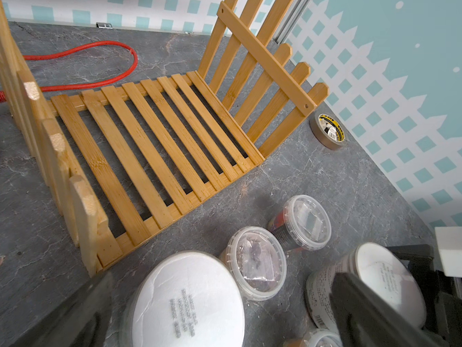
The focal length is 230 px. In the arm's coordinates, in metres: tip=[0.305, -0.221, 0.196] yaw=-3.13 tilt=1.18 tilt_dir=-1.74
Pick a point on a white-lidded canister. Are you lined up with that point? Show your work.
White-lidded canister: at (183, 317)
Where the gripper would land if lowered vertically: (171, 313)
Gap right in the picture ≈ 0.008 m
Gap up in the picture ≈ -0.002 m
Picture right, in the arm's axes = (cos(yaw), sin(yaw)) = (cos(-3.13), sin(-3.13)) = (-1.000, -0.012)
Picture up, in the arm's axes = (-sin(yaw), cos(yaw)) = (0.012, -1.000)
Move = gap right × picture right + gap up × picture up = 0.008 × (-1.000, -0.012) + (-0.002) × (0.012, -1.000) = (-0.008, 0.002) m
New position = tip + move = (0.305, -0.221) + (-0.008, 0.002) = (0.297, -0.219) m
Length of the move = √((-0.008)² + 0.002²) = 0.008 m
Lined up (within 0.02 m)? 0.008 < 0.02, so yes
